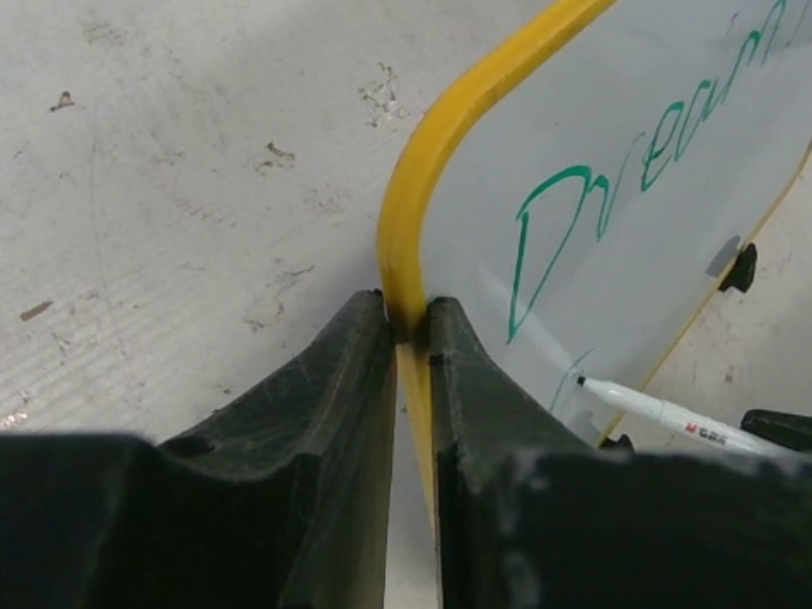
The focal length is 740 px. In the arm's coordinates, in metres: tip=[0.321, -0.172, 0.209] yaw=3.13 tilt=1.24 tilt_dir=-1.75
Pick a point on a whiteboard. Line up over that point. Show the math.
Whiteboard: at (621, 147)
Going straight down, the gripper lands at: (228, 392)
Offset right in the image ≈ 0.058 m
Offset up in the image ≈ 0.047 m
Image right, in the arm's axes = (cos(yaw), sin(yaw)) = (cos(3.13), sin(3.13)) = (-1.000, 0.012)
Image up, in the arm's axes = (-sin(yaw), cos(yaw)) = (-0.012, -1.000)
Move = offset right * image right + offset up * image up = 0.058 * (-1.000, 0.012) + 0.047 * (-0.012, -1.000) = (-0.059, -0.046) m
Goal = tip + move = (0.321, -0.172) + (-0.059, -0.046) = (0.262, -0.218) m
Length of the move = sqrt((-0.059)^2 + (-0.046)^2) = 0.075 m
Lined up before moving (within 0.02 m)? 0.075 >= 0.02, so no
